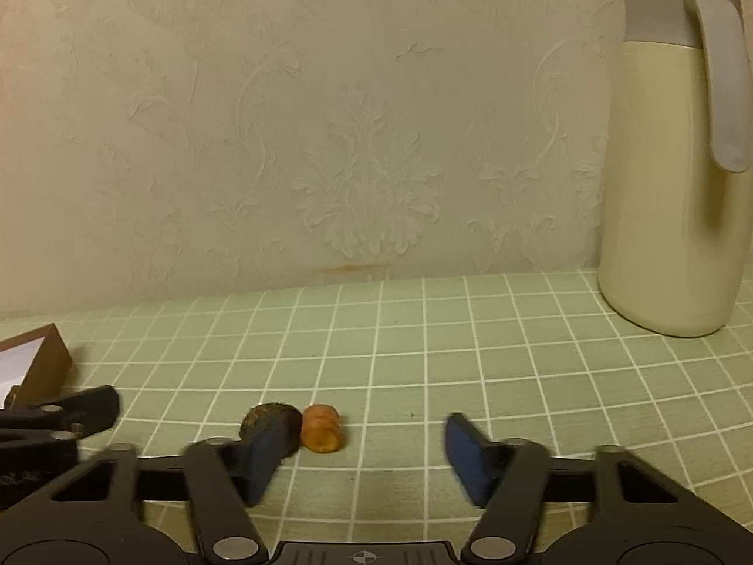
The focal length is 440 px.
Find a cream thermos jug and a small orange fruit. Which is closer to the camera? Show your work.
Cream thermos jug: at (679, 157), depth ~ 21.6 cm
Small orange fruit: at (323, 427), depth ~ 23.9 cm
Compare the depths: 21.6 < 23.9
Closer: cream thermos jug
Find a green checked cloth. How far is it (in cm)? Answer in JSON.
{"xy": [483, 345], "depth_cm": 31.0}
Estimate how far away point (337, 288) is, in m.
0.40
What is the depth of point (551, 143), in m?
0.34
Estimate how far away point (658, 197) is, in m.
0.24
